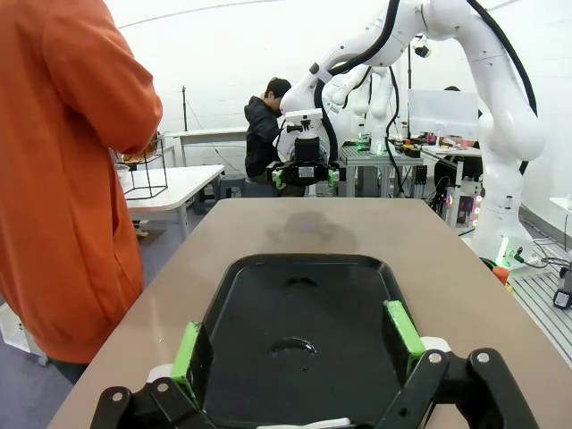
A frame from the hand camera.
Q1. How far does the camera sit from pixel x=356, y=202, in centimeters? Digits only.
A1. 88

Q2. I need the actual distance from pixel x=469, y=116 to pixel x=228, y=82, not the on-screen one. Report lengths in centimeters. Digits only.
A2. 286

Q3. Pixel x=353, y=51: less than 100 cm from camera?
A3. yes

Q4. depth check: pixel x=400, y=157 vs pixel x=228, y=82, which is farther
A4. pixel x=228, y=82

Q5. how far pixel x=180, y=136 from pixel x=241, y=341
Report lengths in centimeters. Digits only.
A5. 350

